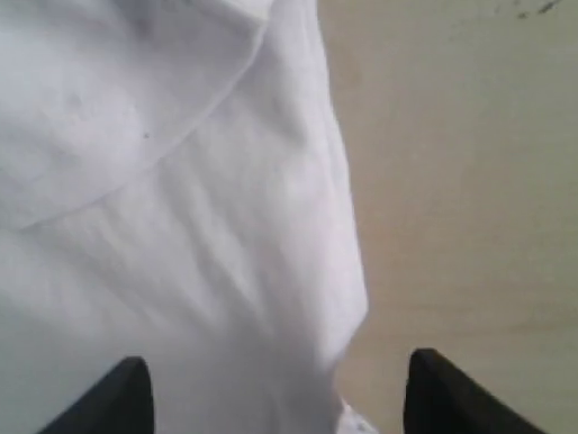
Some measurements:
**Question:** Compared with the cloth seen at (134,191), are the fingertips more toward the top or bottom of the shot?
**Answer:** Bottom.

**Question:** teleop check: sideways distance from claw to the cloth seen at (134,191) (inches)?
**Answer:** Left: 1.5 in.

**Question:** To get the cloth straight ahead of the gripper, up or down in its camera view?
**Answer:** Up.

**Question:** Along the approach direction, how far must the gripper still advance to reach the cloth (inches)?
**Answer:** 1.5 in.

